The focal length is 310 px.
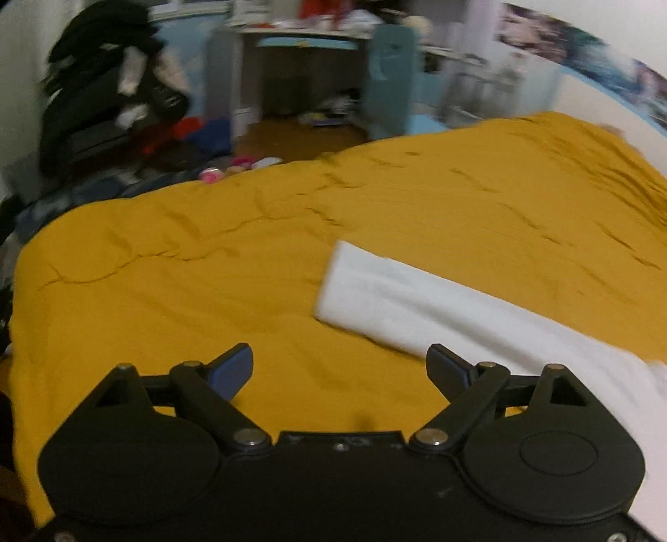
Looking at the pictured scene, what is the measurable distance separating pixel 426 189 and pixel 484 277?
0.646 feet

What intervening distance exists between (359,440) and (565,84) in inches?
72.92

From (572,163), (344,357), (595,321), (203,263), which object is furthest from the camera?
(572,163)

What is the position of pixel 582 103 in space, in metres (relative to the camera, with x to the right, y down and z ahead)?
(1.206, -0.870, 1.076)

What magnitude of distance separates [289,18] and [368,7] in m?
0.563

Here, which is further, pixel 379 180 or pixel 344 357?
pixel 379 180

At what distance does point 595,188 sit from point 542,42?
3.140 ft

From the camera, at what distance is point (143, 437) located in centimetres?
5.3

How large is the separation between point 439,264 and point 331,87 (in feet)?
6.566

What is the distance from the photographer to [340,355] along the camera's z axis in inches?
9.95

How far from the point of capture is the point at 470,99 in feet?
4.347

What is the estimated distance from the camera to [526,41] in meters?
1.143

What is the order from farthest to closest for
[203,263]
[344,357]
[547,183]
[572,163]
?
[572,163], [547,183], [203,263], [344,357]

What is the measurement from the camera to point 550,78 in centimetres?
115.3

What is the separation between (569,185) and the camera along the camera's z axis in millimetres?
789

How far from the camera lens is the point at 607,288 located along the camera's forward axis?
1.541ft

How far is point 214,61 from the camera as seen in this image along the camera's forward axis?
1.227m

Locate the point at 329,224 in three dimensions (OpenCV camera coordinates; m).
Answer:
(-0.019, -0.063, 0.394)

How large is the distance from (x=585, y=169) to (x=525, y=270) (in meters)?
0.879

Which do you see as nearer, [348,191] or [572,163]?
[348,191]

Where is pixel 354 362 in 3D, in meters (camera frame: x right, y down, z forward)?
(0.008, 0.070, 0.250)

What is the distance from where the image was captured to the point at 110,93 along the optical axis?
30.04 inches

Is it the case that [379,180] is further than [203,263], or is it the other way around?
[379,180]
